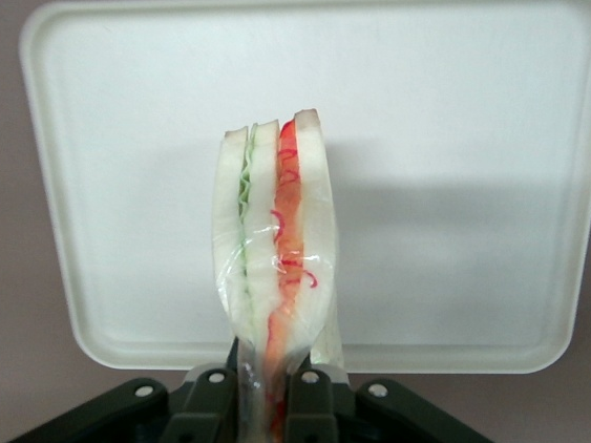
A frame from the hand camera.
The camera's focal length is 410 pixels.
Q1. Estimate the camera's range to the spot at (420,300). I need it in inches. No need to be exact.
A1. 12 in.

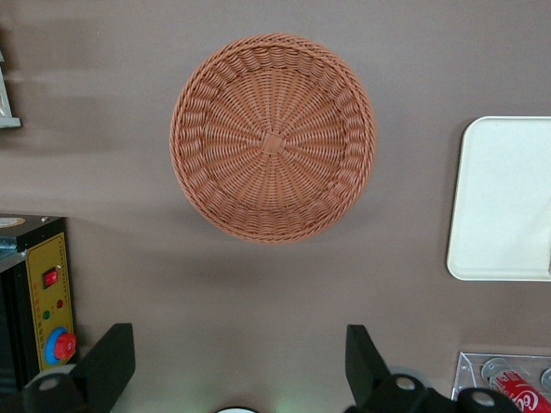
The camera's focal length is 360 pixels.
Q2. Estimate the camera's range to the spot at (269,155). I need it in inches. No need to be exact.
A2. 22 in.

